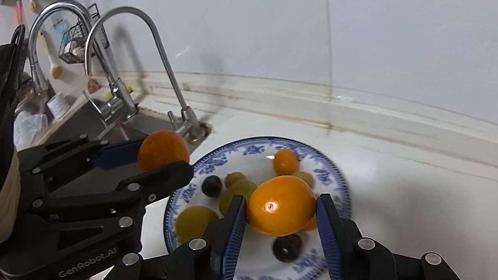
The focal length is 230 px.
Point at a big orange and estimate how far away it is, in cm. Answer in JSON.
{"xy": [280, 205], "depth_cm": 11.1}
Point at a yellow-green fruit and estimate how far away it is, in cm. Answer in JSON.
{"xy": [193, 221], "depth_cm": 20.5}
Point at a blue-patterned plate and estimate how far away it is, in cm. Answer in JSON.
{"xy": [262, 279], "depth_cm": 18.8}
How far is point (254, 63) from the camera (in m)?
0.354
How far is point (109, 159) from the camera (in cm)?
13.6
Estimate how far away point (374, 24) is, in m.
0.231
